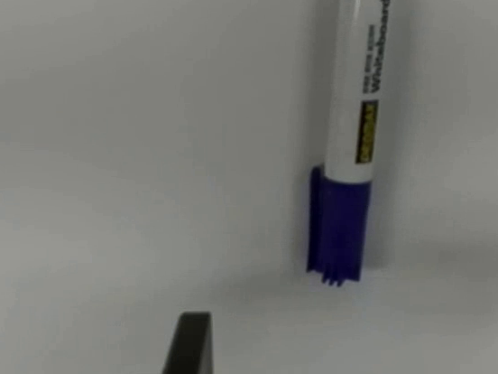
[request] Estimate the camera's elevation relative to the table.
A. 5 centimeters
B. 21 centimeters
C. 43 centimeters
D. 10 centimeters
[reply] B
